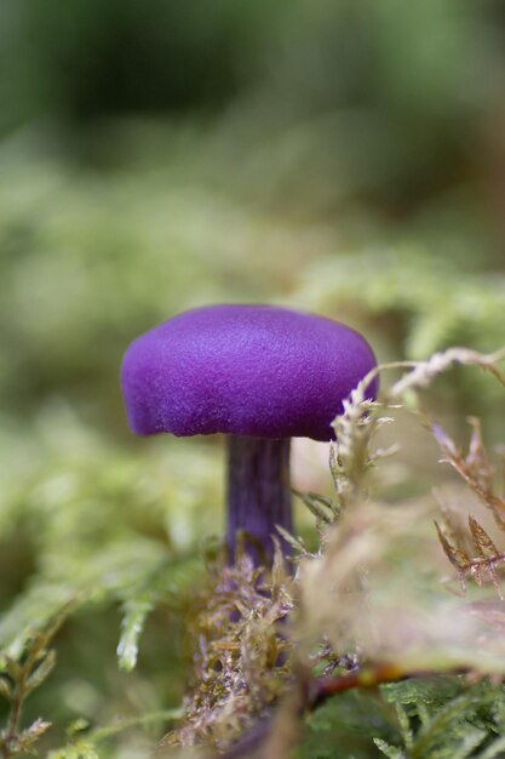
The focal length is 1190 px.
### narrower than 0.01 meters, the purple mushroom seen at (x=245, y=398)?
No.

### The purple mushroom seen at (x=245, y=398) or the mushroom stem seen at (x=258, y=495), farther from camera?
The mushroom stem.

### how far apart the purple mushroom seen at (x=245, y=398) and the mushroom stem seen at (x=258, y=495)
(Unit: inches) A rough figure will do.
Approximately 1 inch.

